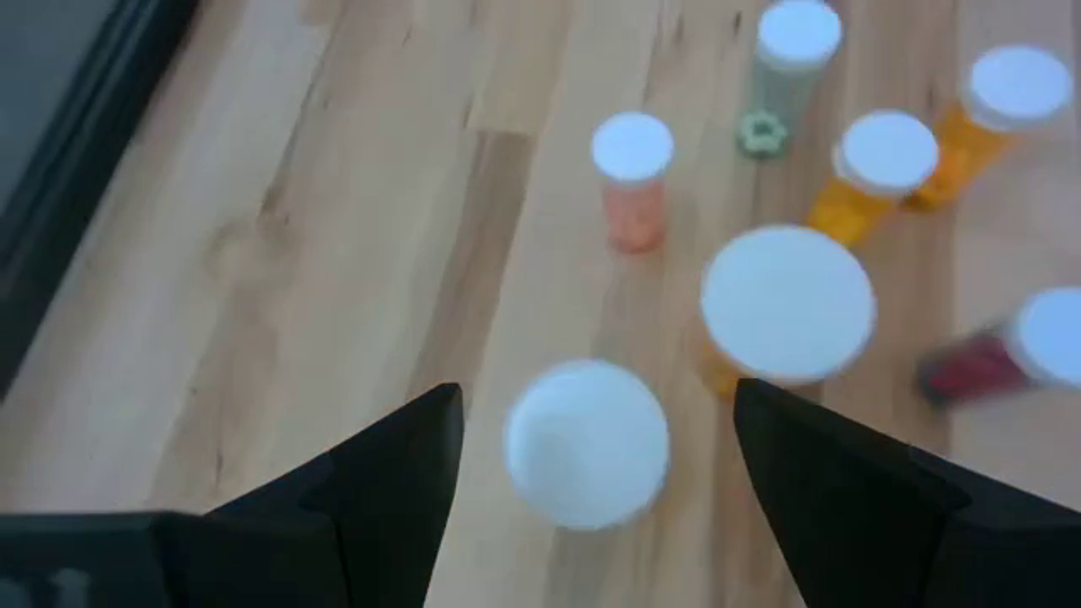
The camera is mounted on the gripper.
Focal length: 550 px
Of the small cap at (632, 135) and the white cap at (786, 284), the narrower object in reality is the small cap.
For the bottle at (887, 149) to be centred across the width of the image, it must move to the left.
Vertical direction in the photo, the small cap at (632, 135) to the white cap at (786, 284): down.
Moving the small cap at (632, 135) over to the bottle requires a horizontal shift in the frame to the right.
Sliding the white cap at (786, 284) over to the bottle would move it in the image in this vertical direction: up.
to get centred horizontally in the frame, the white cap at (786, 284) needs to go left.
